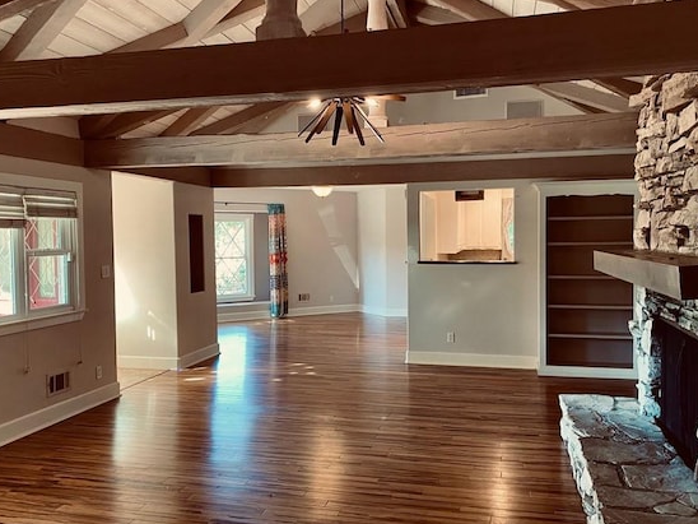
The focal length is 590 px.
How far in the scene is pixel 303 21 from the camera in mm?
5034

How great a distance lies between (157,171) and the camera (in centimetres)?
640

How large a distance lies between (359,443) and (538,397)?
211cm

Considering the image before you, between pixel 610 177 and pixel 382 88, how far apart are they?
4931 mm

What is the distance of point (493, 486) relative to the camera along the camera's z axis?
11.9ft

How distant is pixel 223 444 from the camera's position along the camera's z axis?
442 centimetres

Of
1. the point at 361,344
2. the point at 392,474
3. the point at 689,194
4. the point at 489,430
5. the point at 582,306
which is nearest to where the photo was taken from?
the point at 689,194

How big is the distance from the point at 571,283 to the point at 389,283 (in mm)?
4759

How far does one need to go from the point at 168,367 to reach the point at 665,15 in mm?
6209

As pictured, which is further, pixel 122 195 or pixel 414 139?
pixel 122 195

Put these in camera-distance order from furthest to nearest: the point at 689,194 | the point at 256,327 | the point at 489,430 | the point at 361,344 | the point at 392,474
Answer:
the point at 256,327
the point at 361,344
the point at 489,430
the point at 392,474
the point at 689,194

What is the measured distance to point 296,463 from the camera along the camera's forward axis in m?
4.02

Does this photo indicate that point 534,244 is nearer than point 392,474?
No

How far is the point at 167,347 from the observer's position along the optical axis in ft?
22.6

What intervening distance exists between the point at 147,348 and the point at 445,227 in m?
4.39

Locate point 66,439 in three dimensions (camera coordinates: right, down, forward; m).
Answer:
(-2.20, 1.38, 4.57)

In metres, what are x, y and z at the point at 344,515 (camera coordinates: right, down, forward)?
(-0.02, 1.42, 3.28)

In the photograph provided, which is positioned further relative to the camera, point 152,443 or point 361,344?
point 361,344

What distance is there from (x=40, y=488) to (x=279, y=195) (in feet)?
25.9

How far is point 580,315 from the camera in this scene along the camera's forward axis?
6601 mm

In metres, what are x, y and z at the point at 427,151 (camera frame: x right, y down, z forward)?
(0.65, -0.91, 4.84)

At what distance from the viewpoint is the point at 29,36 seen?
12.3ft

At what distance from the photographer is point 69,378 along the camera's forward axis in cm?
518
